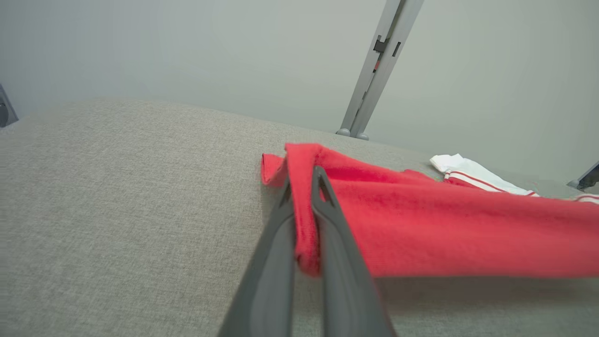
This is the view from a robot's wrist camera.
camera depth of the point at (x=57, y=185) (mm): 187
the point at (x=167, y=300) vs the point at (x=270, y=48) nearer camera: point at (x=167, y=300)
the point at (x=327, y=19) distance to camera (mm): 522
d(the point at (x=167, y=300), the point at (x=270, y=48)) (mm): 551
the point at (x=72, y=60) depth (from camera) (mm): 555
